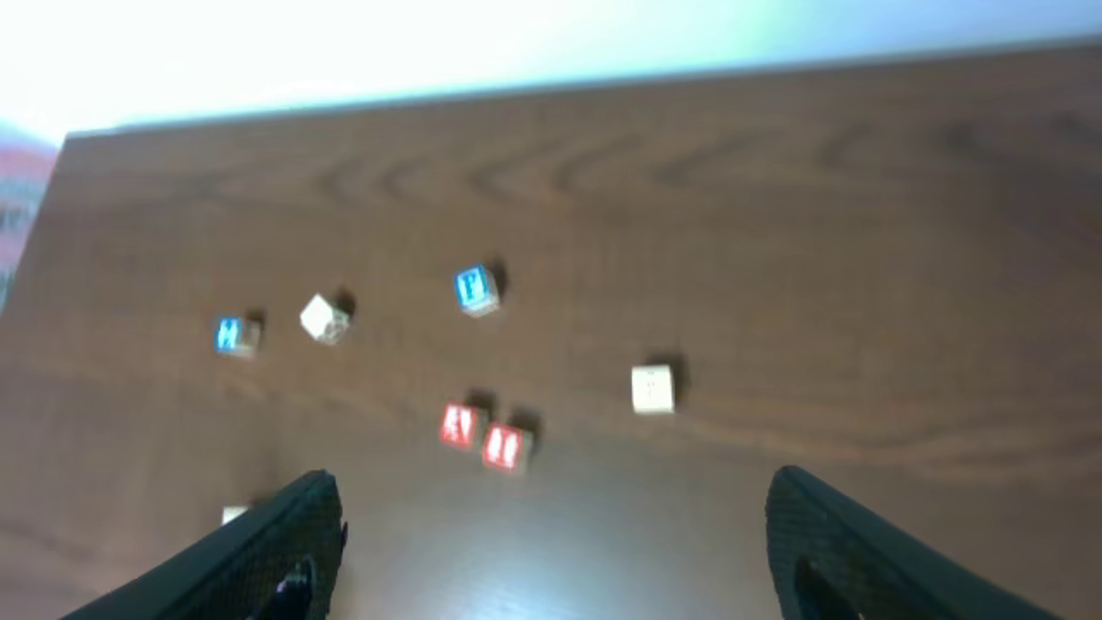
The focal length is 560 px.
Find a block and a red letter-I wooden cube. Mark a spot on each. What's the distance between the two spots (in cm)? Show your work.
Block: at (651, 378), depth: about 44.8 cm
Red letter-I wooden cube: at (507, 448), depth: about 46.9 cm
Difference across the image: about 13.3 cm
Depth difference = 46.9 - 44.8 = 2.1 cm
Straight-line distance = sqrt(difference across the image^2 + depth difference^2) = sqrt(13.3^2 + 2.1^2) = 13.5 cm
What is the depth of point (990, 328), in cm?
40.9
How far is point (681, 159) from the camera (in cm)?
52.2
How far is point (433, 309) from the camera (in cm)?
56.2
